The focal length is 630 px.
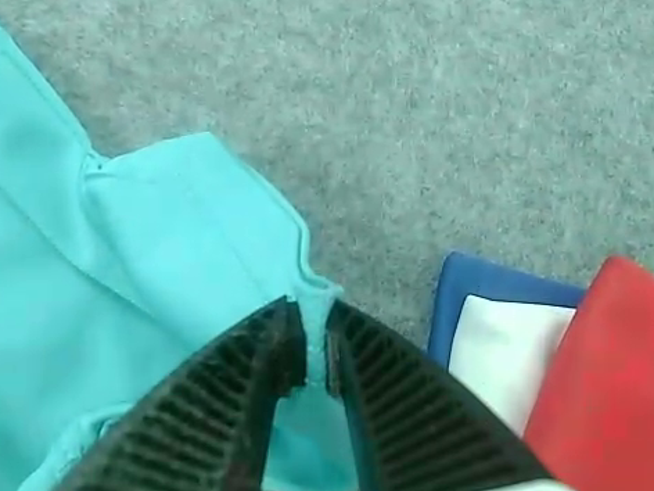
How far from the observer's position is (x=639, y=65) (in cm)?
26.3

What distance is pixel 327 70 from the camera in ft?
0.766

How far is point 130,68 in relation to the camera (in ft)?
0.717

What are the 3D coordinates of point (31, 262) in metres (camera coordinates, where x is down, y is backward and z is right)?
(0.005, -0.190, -0.087)

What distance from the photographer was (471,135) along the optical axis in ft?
0.791

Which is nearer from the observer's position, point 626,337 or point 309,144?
point 626,337

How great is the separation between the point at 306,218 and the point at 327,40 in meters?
0.069

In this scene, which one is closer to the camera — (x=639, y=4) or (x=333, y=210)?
(x=333, y=210)

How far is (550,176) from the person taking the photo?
0.245 m

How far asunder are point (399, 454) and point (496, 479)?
0.046 feet

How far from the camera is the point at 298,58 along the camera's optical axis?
0.232 meters

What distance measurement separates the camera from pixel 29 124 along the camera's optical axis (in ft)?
0.641

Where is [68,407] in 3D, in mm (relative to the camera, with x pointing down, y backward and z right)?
(46, -183, -73)

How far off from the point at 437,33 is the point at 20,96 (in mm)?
151

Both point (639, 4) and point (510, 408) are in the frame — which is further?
point (639, 4)

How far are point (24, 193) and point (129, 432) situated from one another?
124mm

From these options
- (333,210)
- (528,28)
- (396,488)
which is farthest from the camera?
(528,28)

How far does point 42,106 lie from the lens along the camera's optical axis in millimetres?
197

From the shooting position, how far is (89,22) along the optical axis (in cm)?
21.8

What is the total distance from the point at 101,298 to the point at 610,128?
0.205 metres

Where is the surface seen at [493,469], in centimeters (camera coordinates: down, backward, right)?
(3.1, -8.6, 2.3)

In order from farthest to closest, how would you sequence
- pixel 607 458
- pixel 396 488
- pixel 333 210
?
pixel 333 210 > pixel 607 458 > pixel 396 488

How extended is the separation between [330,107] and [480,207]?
68 mm
